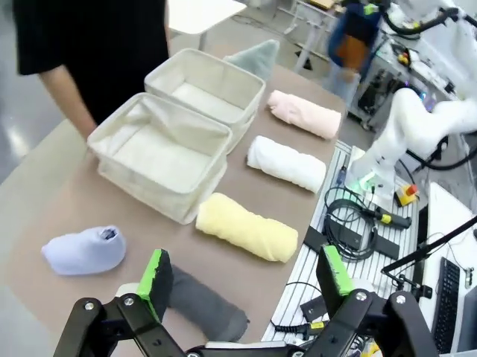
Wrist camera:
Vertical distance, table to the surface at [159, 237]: 0.000 m
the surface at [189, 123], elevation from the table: 0.100 m
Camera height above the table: 0.586 m
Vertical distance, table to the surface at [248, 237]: 0.065 m
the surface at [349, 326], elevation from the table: 0.504 m
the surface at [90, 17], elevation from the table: 0.325 m
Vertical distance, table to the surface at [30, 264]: 0.000 m
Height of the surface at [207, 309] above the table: 0.072 m
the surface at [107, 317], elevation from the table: 0.473 m
